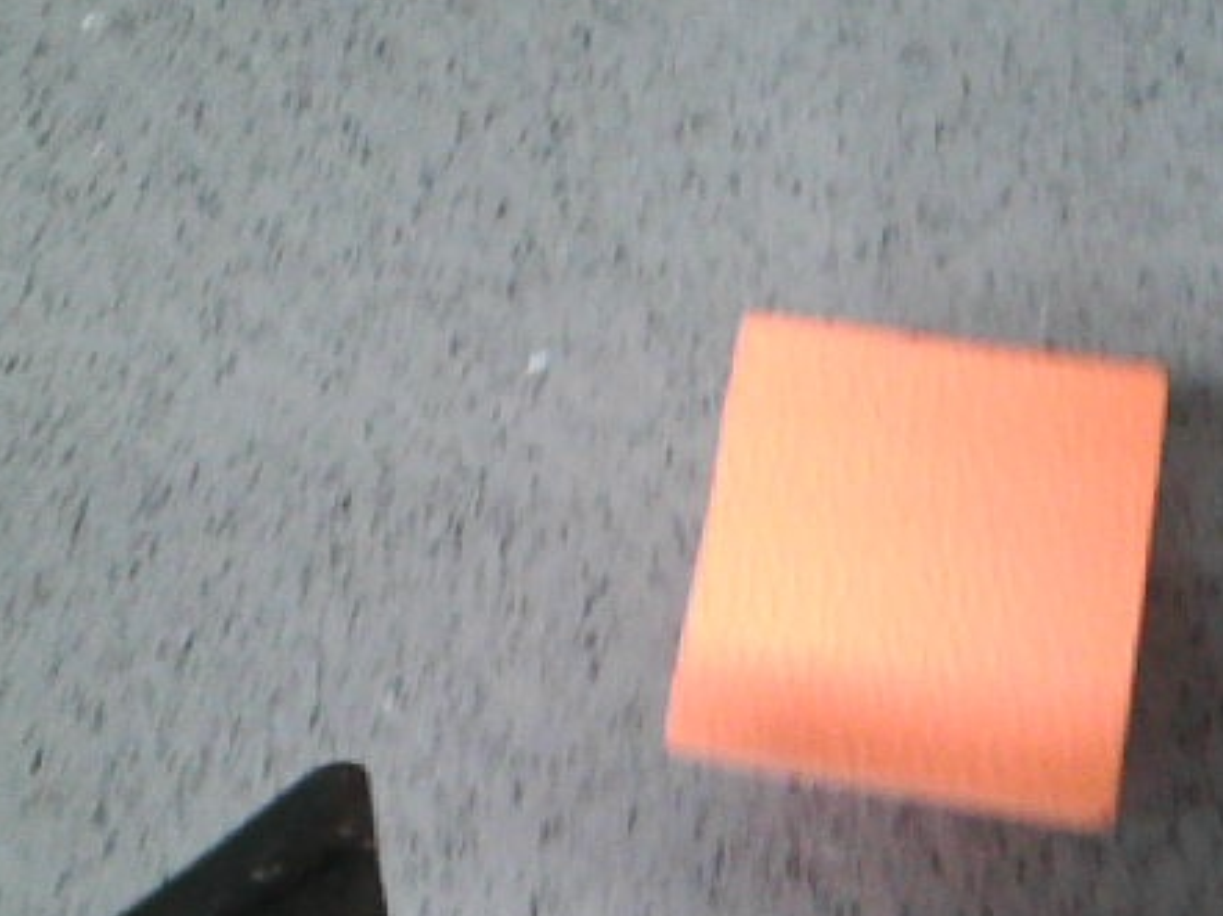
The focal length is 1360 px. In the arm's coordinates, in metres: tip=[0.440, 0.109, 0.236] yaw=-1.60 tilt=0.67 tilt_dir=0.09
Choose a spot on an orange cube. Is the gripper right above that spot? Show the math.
Orange cube: at (922, 568)
Going straight down, the gripper lands at: (905, 876)
Gap right in the picture ≈ 0.006 m
Gap up in the picture ≈ 0.038 m
Picture right, in the arm's axes = (cos(yaw), sin(yaw)) = (cos(-1.60), sin(-1.60)) = (-0.029, -1.000)
Picture up, in the arm's axes = (-sin(yaw), cos(yaw)) = (1.000, -0.029)
Move = gap right × picture right + gap up × picture up = 0.006 × (-0.029, -1.000) + 0.038 × (1.000, -0.029) = (0.038, -0.007) m
New position = tip + move = (0.440, 0.109) + (0.038, -0.007) = (0.478, 0.102) m
Distance to move = √(0.038² + (-0.007)²) = 0.039 m
Lined up (within 0.02 m)? 0.039 ≥ 0.02, so no
